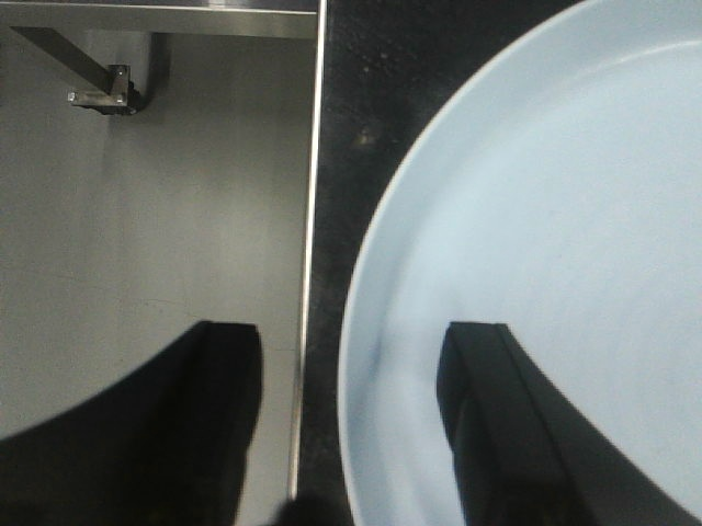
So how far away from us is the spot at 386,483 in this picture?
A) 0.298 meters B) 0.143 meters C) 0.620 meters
B

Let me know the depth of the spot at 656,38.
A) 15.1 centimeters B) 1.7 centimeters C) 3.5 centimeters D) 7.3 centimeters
A

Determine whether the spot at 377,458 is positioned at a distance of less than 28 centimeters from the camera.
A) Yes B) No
A

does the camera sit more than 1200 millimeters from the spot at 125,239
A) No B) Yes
A

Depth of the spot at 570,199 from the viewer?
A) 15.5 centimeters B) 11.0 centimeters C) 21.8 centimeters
A

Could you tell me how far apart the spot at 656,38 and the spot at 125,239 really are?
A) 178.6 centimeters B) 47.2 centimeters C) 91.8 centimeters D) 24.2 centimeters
C

